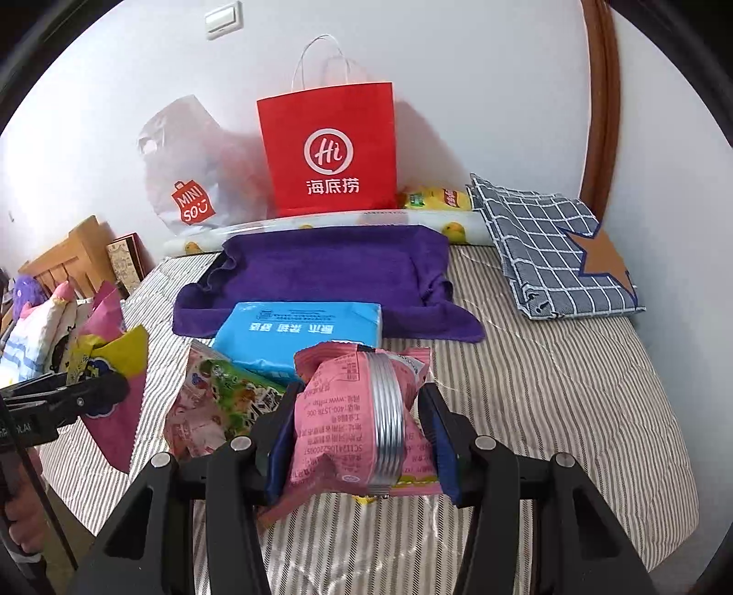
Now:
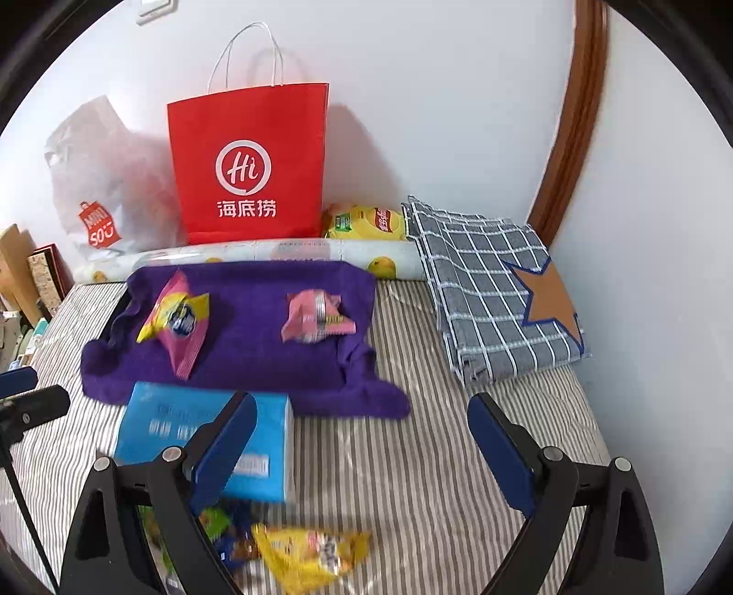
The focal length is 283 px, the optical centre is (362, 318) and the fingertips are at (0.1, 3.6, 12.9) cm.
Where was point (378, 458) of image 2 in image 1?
[457, 373]
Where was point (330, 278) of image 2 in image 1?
[409, 237]
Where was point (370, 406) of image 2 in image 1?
[449, 323]
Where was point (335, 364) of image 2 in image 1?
[417, 295]
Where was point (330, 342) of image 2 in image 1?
[412, 282]
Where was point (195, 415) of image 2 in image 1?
[297, 316]
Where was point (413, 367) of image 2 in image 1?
[485, 305]
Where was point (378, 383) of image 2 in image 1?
[455, 306]
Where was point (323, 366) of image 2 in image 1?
[406, 299]
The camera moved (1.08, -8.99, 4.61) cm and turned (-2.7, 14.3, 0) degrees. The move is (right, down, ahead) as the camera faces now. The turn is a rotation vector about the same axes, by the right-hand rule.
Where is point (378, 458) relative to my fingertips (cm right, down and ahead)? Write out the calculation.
Match in image 1: (457, 373)
Lens distortion: too large to triangulate
Depth by eye: about 24.0 cm
Right of the camera: about 1.5 cm
Down from the camera: about 13.0 cm
Offset = (right, down, depth) - fingertips = (1.5, 13.0, 24.0) - (0.1, 3.6, 12.9) = (1.4, 9.4, 11.1) cm
If I closed now, would that point be between the fingertips? no
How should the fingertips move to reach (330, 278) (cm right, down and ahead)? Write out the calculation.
Match in image 1: (409, 237)
Lens distortion: small
With the camera's turn undone = (409, 237) rotated by (2.7, -14.3, 0) degrees = (338, 223)
Parallax in y = 223 - 278 = -55 px
Pixels from centre = 223 - 318 = -95 px
Depth = (focal length * move down - pixels from centre * move ahead) / parallax = (283 * (-8.99) - (-95) * 4.61) / (-55) = (-2544.17 - (-437.95)) / (-55) = -2106.22 / (-55) = 38.3 cm
Right of the camera = (x - centre x) * depth / focal length = (330 - 362) * 38.3 / 283 = -4.3 cm
Down from the camera = (y - centre y) * depth / focal length = (278 - 318) * 38.3 / 283 = -5.4 cm
Offset = (right, down, depth) - fingertips = (-4.3, -5.4, 38.3) - (0.1, 3.6, 12.9) = (-4.4, -9.0, 25.4) cm
If I closed now, would that point be between the fingertips? no
